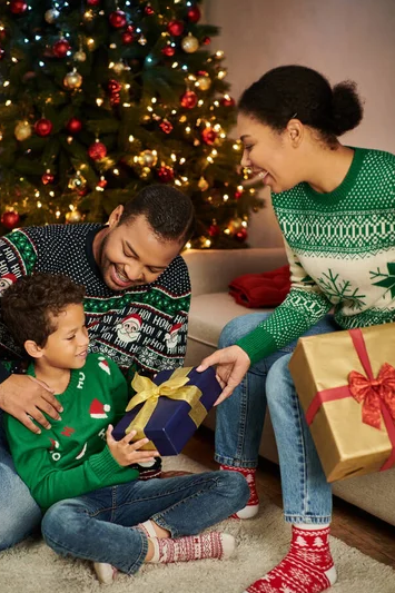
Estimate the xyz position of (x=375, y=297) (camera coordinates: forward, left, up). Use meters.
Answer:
(1.91, -0.43, 0.00)

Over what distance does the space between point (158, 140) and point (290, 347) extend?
2.14 meters

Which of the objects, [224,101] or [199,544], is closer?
[199,544]

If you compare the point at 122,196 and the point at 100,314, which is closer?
the point at 100,314

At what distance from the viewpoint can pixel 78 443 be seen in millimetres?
1974

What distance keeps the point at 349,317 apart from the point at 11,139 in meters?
2.40

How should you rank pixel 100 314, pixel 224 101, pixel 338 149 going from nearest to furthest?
pixel 338 149 < pixel 100 314 < pixel 224 101

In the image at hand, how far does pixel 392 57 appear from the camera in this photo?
412 centimetres

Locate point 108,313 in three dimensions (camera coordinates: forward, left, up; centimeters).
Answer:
(224, 25, -5)

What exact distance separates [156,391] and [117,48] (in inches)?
96.4

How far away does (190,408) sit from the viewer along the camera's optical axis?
6.04 ft

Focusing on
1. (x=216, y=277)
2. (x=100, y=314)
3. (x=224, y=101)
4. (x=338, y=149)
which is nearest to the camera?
(x=338, y=149)

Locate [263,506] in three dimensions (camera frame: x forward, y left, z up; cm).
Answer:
(227, -19, -61)

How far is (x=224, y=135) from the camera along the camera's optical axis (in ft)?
13.7

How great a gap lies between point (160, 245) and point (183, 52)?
2.36 metres

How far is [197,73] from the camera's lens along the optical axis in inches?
161

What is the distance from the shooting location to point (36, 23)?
3.90 m

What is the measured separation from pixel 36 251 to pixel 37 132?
1.74 metres

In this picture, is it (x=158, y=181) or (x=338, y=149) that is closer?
(x=338, y=149)

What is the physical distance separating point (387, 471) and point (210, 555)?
50cm

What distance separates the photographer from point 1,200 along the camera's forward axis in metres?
3.82

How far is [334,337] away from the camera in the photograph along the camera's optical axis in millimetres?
1688

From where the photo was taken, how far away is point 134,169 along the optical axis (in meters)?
4.00
